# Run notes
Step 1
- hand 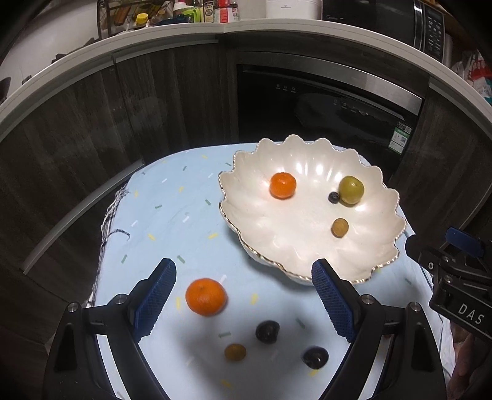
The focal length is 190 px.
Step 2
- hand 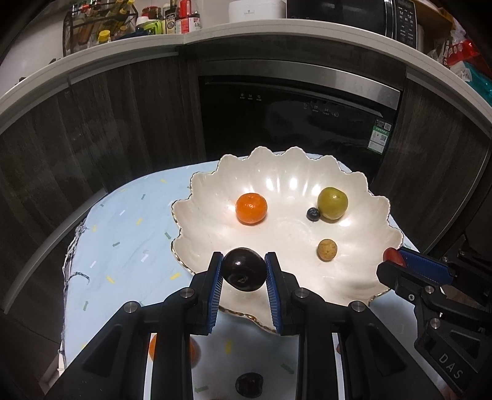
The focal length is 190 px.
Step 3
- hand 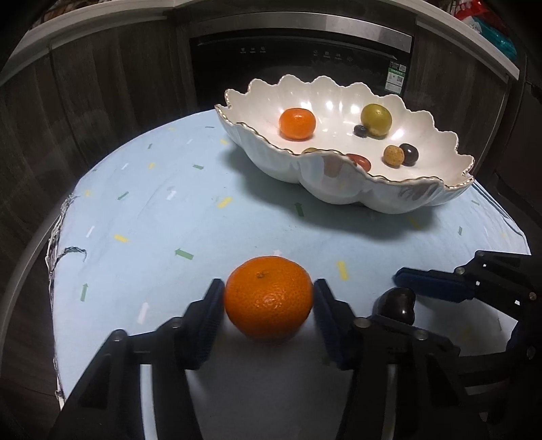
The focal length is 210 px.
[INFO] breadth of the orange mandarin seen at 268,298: 2 in.
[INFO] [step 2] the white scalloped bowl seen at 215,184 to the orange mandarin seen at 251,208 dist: 3 in.
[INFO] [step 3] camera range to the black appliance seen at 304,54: 14 in.
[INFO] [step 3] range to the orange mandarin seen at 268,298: 4 in.
